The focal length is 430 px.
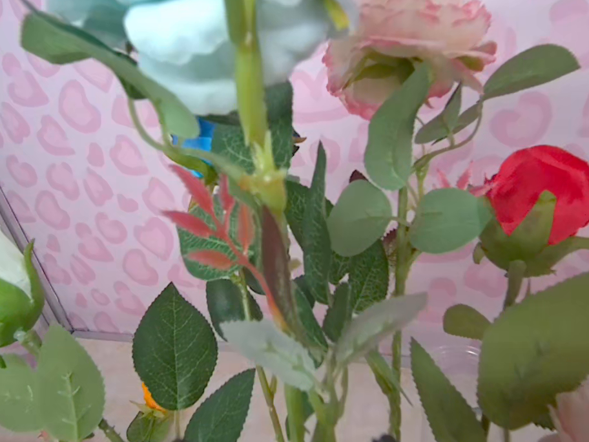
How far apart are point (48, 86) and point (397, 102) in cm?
61.7

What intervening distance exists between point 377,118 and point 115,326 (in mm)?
805

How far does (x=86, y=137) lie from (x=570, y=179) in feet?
2.046

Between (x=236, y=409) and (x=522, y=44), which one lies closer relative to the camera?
(x=236, y=409)

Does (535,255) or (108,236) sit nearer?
(535,255)

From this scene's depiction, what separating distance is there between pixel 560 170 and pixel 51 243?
799 millimetres

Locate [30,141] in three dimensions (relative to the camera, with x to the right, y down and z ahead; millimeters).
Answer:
(-422, -119, 671)

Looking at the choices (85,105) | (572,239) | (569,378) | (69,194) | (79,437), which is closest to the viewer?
(569,378)

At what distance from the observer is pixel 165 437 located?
596mm

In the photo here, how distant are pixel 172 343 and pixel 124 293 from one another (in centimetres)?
60.4

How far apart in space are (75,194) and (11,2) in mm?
271

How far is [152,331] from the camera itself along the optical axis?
236 millimetres

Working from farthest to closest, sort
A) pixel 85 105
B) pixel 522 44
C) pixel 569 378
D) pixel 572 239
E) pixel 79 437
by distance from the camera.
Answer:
1. pixel 85 105
2. pixel 522 44
3. pixel 572 239
4. pixel 79 437
5. pixel 569 378

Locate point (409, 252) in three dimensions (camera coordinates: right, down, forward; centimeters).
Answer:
(5.6, 1.4, 21.7)

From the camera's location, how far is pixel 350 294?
0.197 m

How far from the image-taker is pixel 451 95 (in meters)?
0.218

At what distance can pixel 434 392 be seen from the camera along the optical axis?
193mm

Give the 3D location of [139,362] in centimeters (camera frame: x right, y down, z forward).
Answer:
(-8.1, 6.9, 22.5)

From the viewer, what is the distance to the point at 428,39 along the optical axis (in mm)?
177

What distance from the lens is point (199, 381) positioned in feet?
0.752

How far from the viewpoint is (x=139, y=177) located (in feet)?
2.133

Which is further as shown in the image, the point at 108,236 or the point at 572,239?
the point at 108,236

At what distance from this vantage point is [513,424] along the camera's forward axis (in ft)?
0.581
